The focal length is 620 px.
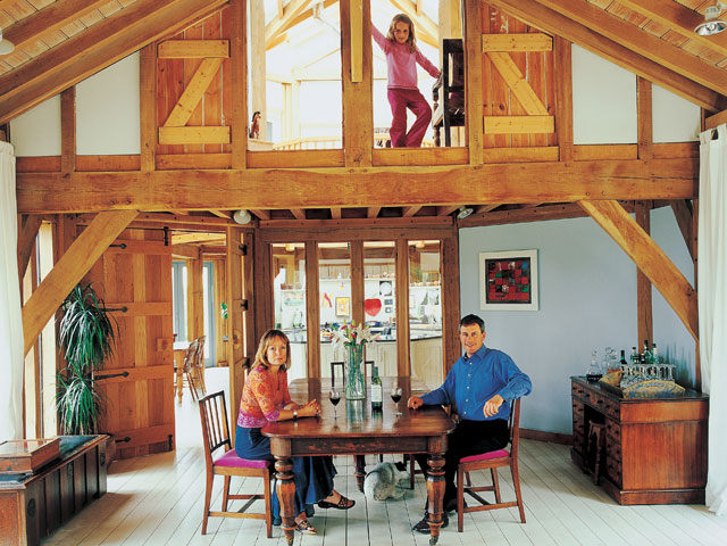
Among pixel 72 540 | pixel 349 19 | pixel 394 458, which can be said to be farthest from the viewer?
pixel 394 458

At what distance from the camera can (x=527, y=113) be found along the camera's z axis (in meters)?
4.94

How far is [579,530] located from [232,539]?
2.34 meters

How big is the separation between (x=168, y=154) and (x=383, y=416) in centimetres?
265

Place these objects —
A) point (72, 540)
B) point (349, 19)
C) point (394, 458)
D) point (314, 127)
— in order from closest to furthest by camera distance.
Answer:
1. point (72, 540)
2. point (349, 19)
3. point (394, 458)
4. point (314, 127)

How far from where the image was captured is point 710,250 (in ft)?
15.3

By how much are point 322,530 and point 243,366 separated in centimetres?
267

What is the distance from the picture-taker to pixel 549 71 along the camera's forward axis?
4957mm

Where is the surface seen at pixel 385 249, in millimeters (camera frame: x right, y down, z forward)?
(266, -280, 7484)

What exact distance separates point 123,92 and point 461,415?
363 cm

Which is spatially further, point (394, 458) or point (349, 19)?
point (394, 458)

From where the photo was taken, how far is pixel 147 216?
249 inches

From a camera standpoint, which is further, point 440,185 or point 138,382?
point 138,382

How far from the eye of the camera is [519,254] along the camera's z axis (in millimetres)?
6848

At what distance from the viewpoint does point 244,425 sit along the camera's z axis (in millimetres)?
4270

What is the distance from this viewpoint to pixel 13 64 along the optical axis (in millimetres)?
4418

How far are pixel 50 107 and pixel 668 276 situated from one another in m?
5.03

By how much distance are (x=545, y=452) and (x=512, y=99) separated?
3453mm

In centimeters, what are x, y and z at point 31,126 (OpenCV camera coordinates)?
(-264, -116, 494)

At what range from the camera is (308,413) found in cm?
421

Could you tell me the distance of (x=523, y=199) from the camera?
4.93m

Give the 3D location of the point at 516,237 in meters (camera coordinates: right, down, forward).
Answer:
(1.69, -0.40, 6.89)
